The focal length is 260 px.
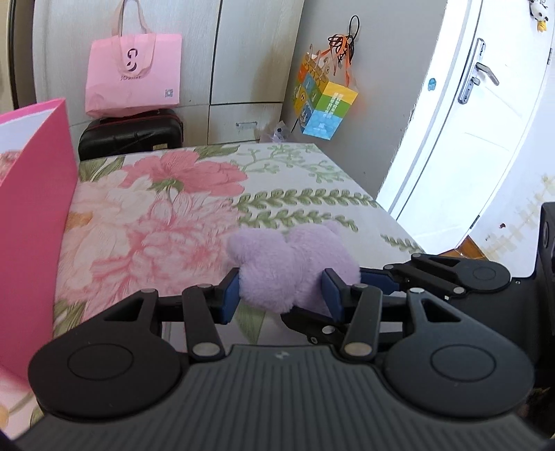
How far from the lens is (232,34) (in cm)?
78.6

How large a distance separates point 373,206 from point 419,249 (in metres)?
0.089

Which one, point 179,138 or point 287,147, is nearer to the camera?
point 287,147

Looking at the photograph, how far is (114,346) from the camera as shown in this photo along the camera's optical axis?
2.05 inches

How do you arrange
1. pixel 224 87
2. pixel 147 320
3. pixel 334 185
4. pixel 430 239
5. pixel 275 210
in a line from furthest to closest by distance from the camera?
pixel 430 239 > pixel 224 87 > pixel 334 185 > pixel 275 210 > pixel 147 320

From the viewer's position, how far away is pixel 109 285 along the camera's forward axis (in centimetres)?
17.7

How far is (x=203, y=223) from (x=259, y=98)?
933 mm

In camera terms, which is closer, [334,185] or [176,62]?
[334,185]

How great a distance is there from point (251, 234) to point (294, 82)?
3.352ft

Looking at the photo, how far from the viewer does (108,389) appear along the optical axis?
38 millimetres

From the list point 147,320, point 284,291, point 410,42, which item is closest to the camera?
point 147,320

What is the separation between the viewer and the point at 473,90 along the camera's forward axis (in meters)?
0.544

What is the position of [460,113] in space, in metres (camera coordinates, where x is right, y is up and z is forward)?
(0.542, 0.301, 0.592)

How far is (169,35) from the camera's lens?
2.039ft

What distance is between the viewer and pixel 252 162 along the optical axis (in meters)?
0.365

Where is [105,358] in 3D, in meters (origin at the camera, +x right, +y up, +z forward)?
(-0.044, -0.037, 0.047)

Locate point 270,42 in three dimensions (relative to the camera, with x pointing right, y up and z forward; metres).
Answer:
(-0.039, 0.688, 0.877)

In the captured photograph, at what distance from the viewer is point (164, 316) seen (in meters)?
0.088

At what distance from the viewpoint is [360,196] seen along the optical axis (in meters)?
0.355

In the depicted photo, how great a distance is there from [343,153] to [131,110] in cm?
69.9

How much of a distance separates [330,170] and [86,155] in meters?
0.705

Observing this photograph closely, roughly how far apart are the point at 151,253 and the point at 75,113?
859 mm

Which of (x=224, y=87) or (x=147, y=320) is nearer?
(x=147, y=320)
